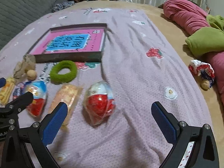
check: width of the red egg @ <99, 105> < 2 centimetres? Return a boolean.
false
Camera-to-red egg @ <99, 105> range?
About 14 centimetres.
